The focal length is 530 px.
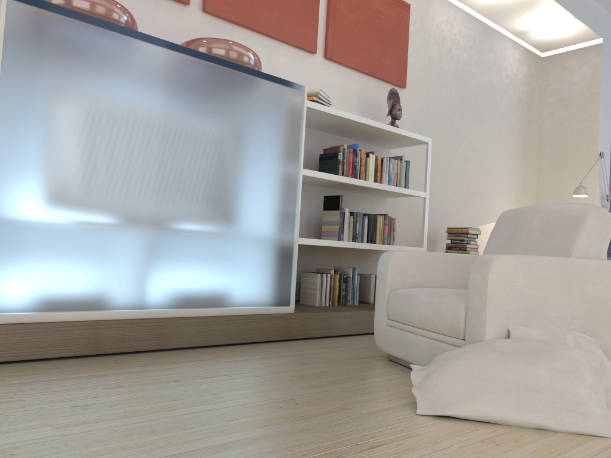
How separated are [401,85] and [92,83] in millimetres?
3121

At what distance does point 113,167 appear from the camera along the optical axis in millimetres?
2494

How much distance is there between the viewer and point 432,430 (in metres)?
1.66

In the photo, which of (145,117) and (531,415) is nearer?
(531,415)

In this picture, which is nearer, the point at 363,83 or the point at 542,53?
the point at 363,83

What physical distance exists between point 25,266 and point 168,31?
1856mm

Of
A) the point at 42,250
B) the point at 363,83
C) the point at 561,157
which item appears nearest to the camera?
the point at 42,250

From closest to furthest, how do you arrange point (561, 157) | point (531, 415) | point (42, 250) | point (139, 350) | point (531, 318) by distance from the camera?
point (531, 415) → point (531, 318) → point (42, 250) → point (139, 350) → point (561, 157)

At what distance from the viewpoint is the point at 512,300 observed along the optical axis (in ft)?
6.85

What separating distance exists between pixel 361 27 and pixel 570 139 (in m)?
3.34

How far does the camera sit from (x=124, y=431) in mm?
1491

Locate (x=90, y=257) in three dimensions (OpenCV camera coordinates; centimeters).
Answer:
(-99, 13, 243)

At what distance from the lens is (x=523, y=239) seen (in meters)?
2.70

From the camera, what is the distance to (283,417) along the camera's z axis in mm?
1705

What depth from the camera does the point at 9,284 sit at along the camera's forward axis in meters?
2.21

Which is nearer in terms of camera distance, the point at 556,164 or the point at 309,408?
the point at 309,408

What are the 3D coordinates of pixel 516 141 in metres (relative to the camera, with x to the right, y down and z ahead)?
(2.51, -1.04, 6.29)

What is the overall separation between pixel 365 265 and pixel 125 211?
99.5 inches

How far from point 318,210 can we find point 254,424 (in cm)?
274

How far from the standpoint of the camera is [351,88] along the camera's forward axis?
4.48 metres

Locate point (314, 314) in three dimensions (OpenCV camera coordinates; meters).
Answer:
(0.06, 0.53, 3.28)

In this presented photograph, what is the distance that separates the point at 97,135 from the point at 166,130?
0.35 meters

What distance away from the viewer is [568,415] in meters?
1.73
